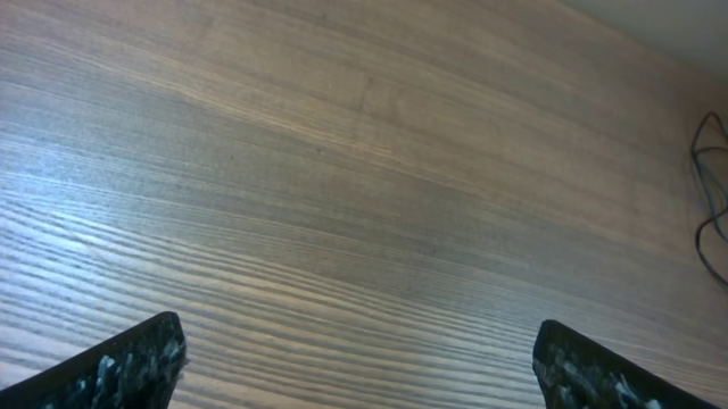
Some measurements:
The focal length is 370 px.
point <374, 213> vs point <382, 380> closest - point <382, 380>
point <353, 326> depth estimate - 304 millimetres
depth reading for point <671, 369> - 401 millimetres
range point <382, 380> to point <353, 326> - 49 millimetres
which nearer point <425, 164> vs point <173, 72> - point <173, 72>
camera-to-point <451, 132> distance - 408 millimetres
